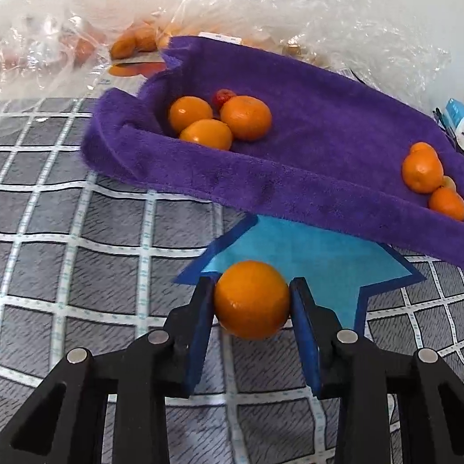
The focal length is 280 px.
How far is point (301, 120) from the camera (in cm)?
25.4
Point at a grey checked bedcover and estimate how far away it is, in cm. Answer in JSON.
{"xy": [33, 262], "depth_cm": 11.3}
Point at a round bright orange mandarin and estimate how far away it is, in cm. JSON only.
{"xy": [252, 300], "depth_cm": 10.1}
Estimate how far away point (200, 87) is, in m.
0.24
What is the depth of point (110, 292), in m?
0.12
